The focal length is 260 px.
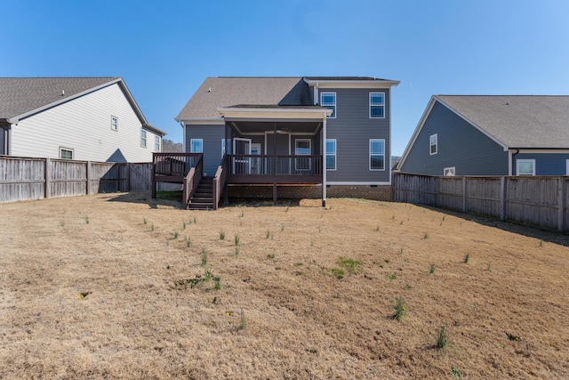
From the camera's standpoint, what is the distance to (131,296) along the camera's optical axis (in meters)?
3.27

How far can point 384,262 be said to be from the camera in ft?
14.9

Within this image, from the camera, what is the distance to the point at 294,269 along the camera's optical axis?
4.15 metres

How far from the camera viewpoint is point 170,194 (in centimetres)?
1297

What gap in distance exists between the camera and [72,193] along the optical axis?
41.7ft

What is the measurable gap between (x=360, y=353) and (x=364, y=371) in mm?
204

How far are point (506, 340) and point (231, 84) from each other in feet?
59.5

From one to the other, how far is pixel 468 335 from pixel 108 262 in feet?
16.6

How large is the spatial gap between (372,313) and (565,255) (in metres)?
5.49

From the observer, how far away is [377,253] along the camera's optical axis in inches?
195

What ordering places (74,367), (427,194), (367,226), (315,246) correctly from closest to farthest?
(74,367), (315,246), (367,226), (427,194)

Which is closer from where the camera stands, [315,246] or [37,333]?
[37,333]

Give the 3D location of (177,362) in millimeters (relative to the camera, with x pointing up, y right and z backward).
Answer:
(-1493, -927, -2244)

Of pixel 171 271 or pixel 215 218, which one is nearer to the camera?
pixel 171 271

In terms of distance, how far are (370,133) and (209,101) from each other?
9849mm

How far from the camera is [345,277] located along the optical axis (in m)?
3.93

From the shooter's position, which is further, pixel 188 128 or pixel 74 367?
pixel 188 128

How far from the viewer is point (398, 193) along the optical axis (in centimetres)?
1438

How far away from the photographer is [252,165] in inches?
523

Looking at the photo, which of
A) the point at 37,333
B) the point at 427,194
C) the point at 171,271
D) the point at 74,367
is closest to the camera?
the point at 74,367

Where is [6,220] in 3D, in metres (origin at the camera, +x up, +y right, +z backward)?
(-0.80, -7.35, -6.86)

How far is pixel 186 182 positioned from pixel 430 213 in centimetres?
995

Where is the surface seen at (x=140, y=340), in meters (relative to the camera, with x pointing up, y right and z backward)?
(-1.45, -1.40, -2.51)
